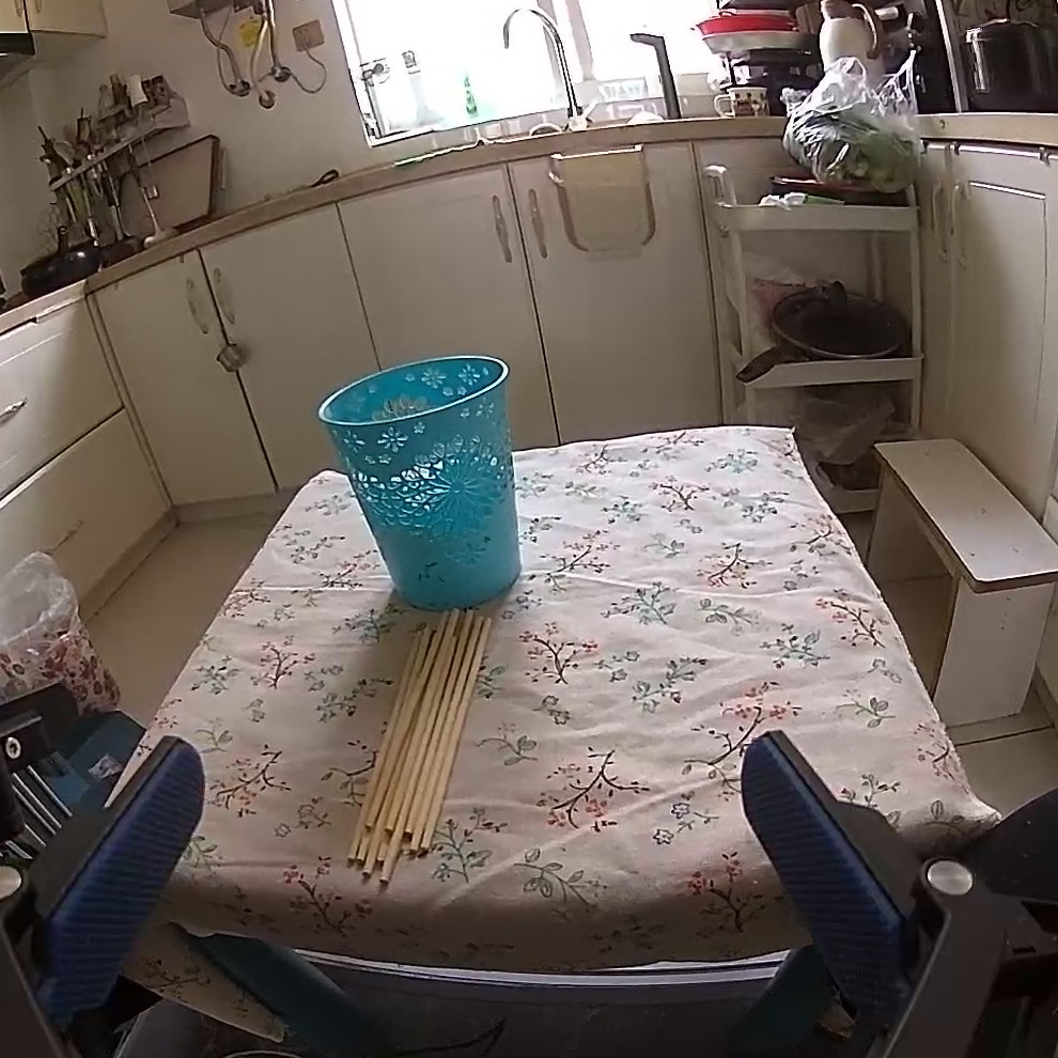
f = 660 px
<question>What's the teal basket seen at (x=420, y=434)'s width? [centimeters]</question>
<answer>11.0 centimeters.</answer>
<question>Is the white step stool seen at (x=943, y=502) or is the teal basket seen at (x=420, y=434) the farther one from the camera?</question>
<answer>The white step stool.</answer>
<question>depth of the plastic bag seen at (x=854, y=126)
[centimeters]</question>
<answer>74.8 centimeters.</answer>
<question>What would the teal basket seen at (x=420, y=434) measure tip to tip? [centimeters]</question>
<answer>19.3 centimeters.</answer>
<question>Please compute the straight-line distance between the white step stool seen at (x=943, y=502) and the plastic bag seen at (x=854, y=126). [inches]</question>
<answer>24.3 inches.</answer>
